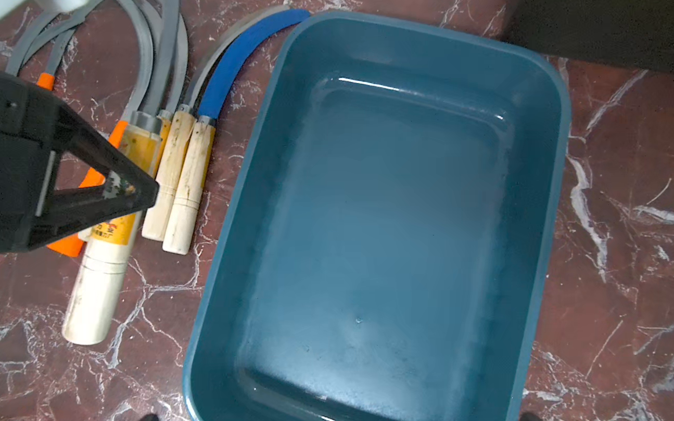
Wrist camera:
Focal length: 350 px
Assess if pixel (0, 244) is at a larger distance from the camera than the tray @ (384, 247).
Answer: No
Distance of pixel (566, 389) from the lens in centimeters? No need to be exact. Reply in plain English.
Answer: Approximately 31 centimeters.
What distance is pixel (568, 208) from the camera at in centimeters? No need to be exact. Reply in plain English.
Answer: It's 34 centimeters away.
How far is pixel (651, 135) from me, looking through this camera in centimeters? No need to be exact. Reply in plain English.
Answer: Close to 35 centimeters.
Find the distance between the tray @ (384, 247) and pixel (568, 208). Measure in centimeters. No need to be exact. Reply in plain English.
Answer: 18 centimeters
whether pixel (309, 162) is farther from the viewer than pixel (236, 415)
Answer: Yes
depth from camera for pixel (191, 254)
Measure in centimeters. No need to be exact. Reply in plain English.
Answer: 36 centimeters or so.
Can you estimate how far pixel (191, 254) is from pixel (566, 389) in centimeters? No need to be exact. Reply in plain English.
Answer: 38 centimeters
